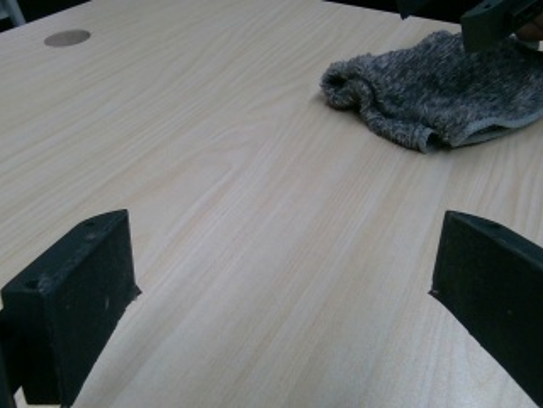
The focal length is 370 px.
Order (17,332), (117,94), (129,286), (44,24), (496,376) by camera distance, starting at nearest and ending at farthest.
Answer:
(17,332) → (129,286) → (496,376) → (117,94) → (44,24)

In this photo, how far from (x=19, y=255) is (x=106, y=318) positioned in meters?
0.148

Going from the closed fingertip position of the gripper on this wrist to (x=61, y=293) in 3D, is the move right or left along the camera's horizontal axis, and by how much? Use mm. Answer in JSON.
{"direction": "left", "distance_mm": 40}

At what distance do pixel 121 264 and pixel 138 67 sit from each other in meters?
0.311

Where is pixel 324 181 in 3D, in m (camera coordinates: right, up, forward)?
(0.033, 0.014, 0.235)

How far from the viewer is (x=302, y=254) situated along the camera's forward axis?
19.4 cm

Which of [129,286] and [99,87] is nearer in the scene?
[129,286]

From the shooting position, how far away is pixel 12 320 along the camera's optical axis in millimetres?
59

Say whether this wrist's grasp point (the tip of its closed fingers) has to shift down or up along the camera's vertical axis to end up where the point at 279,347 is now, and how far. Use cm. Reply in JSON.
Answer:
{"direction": "down", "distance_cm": 5.4}

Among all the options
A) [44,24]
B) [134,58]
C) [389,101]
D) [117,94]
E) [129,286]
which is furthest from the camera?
[44,24]

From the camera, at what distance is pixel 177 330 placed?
0.163 metres

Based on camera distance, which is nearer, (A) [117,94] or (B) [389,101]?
(B) [389,101]

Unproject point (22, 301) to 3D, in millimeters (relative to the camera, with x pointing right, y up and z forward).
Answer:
(-41, -16, 58)

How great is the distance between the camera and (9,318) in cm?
5.9

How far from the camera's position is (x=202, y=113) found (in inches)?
11.35

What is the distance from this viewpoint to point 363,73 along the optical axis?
25.9 centimetres

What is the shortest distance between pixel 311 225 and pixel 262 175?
50mm

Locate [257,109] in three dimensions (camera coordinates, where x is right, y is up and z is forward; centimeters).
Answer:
(-1.2, 7.5, 29.3)

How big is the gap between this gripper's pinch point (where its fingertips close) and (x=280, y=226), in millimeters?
93

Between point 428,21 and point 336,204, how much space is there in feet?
1.074

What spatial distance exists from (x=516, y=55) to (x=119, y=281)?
31.9cm

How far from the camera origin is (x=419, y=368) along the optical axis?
15.4cm

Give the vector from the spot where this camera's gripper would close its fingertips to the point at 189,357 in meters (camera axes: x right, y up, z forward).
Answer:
(-0.038, -0.058, 0.040)

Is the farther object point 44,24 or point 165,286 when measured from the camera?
point 44,24

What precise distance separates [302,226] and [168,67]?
229 mm

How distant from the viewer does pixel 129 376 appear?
14.8cm

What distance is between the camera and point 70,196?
222 millimetres
